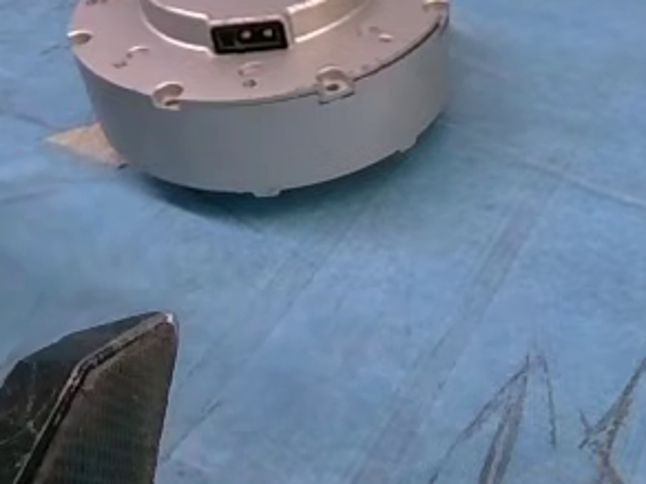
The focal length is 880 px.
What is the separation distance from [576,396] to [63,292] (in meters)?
0.115

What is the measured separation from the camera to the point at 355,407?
0.170m

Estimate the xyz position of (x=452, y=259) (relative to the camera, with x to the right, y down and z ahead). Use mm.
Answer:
(29, 4, 194)

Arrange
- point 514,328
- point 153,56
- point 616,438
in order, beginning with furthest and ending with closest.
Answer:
point 153,56
point 514,328
point 616,438

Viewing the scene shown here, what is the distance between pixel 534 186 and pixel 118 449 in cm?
14.6

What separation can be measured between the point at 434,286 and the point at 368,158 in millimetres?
36

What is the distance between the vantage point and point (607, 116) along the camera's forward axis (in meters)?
0.226

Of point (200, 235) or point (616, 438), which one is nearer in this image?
point (616, 438)

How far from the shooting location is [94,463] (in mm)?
79

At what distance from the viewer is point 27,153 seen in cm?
23.6

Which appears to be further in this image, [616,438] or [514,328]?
[514,328]

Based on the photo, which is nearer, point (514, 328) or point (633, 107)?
point (514, 328)

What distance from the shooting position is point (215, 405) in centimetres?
17.6

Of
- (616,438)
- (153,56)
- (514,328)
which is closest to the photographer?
(616,438)

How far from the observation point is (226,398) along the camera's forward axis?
176 millimetres

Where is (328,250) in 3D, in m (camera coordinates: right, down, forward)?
(0.002, 0.002, 0.201)

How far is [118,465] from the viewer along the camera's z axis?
0.085 meters

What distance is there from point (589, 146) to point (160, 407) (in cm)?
15.3

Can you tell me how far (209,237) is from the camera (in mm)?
208

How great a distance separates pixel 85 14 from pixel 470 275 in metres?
0.115

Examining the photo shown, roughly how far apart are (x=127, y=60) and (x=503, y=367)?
0.110m

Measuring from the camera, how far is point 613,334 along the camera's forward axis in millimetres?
174

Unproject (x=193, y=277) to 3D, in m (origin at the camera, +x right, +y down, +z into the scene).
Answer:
(-0.029, 0.008, 0.200)
